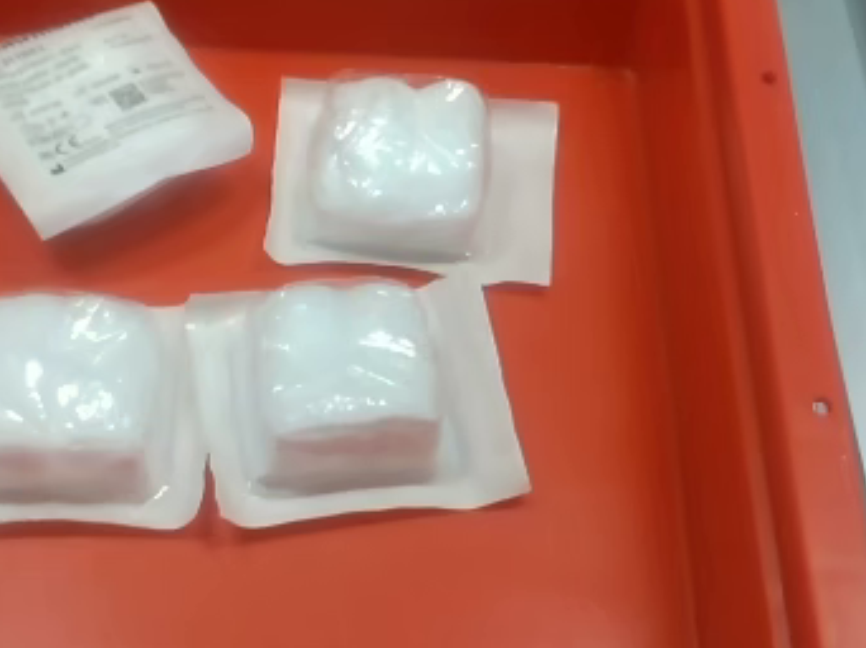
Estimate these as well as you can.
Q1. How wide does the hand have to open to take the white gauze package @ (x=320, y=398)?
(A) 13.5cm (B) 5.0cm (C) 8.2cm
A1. (C)

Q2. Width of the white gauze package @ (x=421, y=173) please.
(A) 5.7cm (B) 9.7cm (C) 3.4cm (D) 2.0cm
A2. (A)

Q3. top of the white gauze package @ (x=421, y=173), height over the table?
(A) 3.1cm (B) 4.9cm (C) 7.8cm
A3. (A)

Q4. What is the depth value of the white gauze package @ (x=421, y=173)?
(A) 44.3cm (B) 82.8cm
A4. (A)

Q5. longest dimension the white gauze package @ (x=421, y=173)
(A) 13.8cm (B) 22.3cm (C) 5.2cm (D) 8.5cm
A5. (D)

